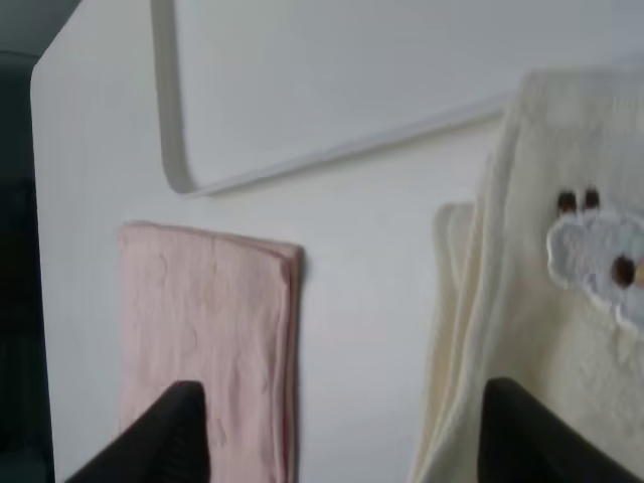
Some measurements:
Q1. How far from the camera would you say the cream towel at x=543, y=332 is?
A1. about 0.211 m

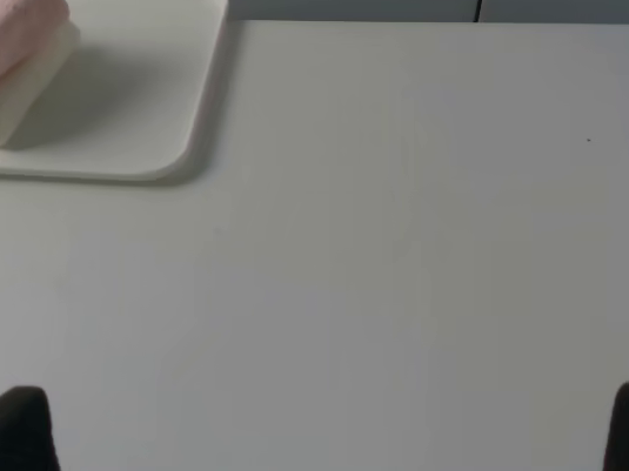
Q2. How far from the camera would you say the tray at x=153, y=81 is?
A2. about 0.601 m

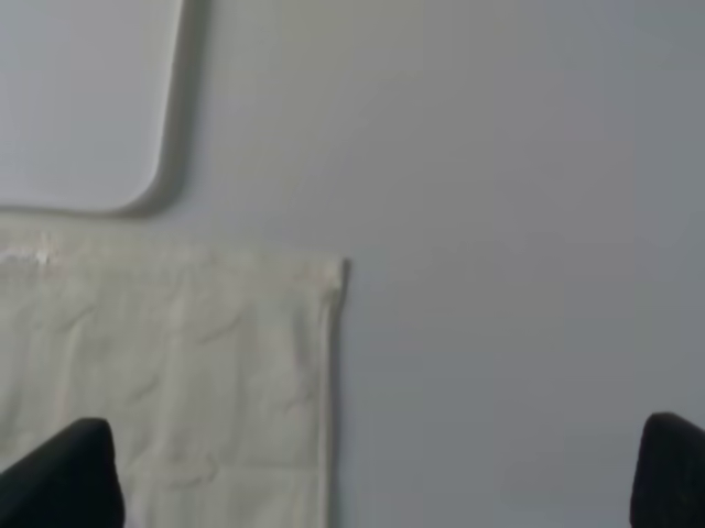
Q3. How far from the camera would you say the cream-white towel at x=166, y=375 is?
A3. about 0.413 m

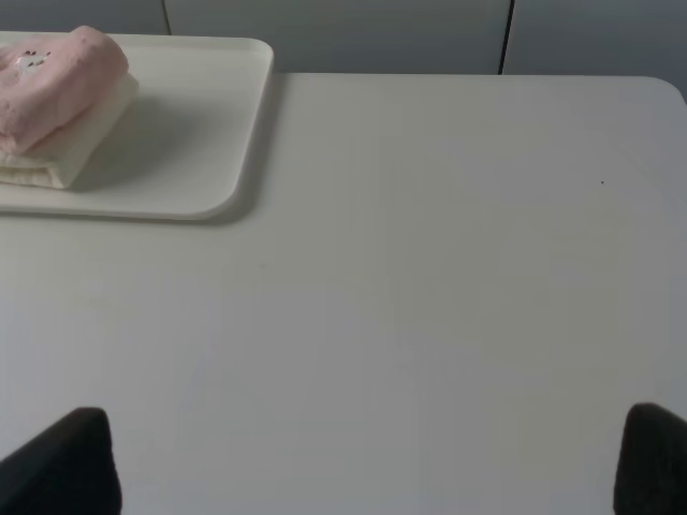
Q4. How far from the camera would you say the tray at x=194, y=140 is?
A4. about 0.593 m

